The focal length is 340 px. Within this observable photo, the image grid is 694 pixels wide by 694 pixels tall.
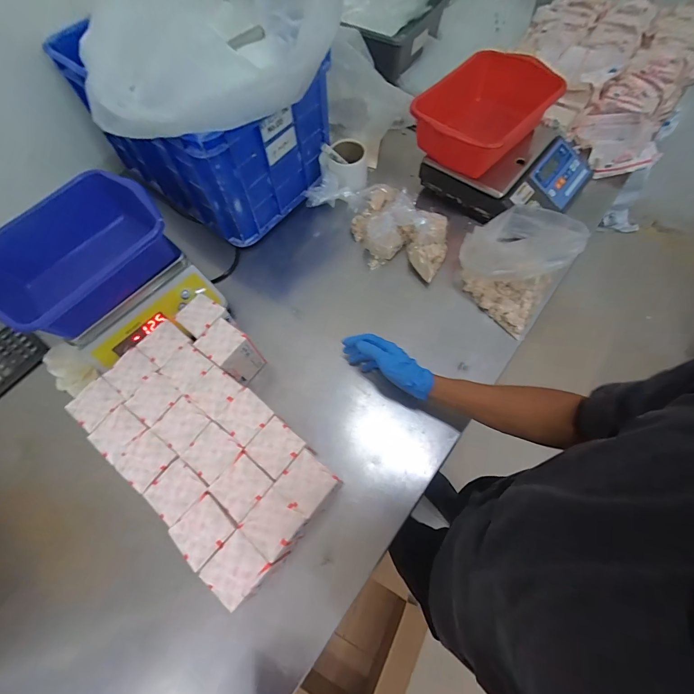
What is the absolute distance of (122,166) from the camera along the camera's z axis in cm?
88.6

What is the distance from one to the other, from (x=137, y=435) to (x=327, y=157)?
0.687m

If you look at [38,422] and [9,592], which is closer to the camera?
[9,592]

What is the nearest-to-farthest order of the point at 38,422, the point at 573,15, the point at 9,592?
the point at 9,592, the point at 38,422, the point at 573,15

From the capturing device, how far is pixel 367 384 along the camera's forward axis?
64.5 centimetres

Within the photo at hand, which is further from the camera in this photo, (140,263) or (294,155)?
(294,155)

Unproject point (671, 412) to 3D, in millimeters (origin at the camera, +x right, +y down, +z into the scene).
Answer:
(253, 51, 264)

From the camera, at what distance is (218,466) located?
19.03 inches

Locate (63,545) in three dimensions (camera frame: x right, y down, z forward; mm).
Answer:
(-467, 326, 558)

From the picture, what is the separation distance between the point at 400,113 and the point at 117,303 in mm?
756

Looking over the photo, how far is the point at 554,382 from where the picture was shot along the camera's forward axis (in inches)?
84.50

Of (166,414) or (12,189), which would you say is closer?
(166,414)

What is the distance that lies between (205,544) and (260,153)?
0.667 m

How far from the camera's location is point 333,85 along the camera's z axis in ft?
2.677

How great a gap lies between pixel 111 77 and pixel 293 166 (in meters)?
0.352

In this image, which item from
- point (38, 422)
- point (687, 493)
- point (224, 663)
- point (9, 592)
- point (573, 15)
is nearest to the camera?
point (687, 493)

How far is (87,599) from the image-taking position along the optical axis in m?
0.528

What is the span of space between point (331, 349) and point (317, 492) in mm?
292

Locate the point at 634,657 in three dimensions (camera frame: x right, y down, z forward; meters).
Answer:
(0.157, 0.169, 0.185)

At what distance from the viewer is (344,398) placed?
0.640 metres

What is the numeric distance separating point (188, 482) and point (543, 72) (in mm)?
1107

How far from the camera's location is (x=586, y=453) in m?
0.329

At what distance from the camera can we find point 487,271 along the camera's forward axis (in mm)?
638
